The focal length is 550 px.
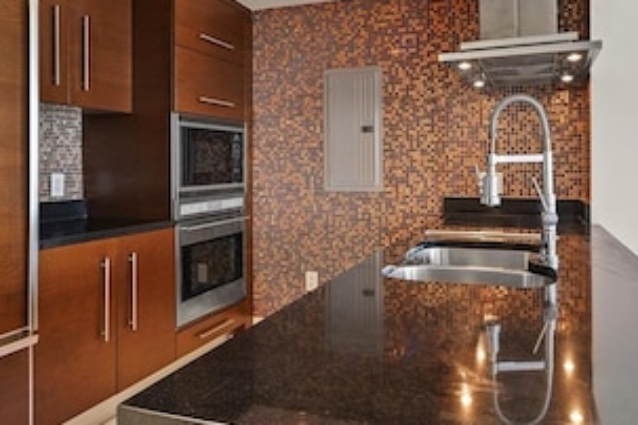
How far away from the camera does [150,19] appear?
9.60 ft

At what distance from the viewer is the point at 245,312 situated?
3.77 m

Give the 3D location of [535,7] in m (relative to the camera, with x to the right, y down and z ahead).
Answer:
(0.94, -0.90, 2.28)

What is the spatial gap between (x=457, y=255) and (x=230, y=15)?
7.30ft

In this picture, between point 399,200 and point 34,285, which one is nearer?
point 34,285

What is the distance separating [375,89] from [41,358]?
7.58 feet

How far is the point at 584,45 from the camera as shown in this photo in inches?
82.9

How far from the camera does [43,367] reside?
2206 millimetres

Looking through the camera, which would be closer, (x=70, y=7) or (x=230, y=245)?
(x=70, y=7)

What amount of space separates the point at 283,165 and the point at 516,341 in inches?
113

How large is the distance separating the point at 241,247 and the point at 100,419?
54.2 inches

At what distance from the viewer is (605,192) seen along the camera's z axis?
255 centimetres

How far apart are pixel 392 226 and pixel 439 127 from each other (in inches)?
26.9

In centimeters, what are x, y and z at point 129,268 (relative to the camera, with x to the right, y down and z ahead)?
(-89, 25, 264)

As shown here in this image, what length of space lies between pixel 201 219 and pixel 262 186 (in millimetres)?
674

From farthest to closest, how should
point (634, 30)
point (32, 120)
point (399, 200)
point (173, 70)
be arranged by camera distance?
point (399, 200) > point (173, 70) > point (634, 30) > point (32, 120)

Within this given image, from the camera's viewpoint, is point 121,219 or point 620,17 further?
point 121,219

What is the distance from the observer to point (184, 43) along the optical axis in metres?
2.97

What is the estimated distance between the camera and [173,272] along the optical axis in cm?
297

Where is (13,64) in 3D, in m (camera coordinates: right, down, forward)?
(-1.07, -0.53, 1.88)

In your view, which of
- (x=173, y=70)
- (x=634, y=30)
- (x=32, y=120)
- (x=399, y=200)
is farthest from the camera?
(x=399, y=200)

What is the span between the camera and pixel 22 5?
1.90 meters

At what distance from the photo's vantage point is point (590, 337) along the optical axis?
971mm
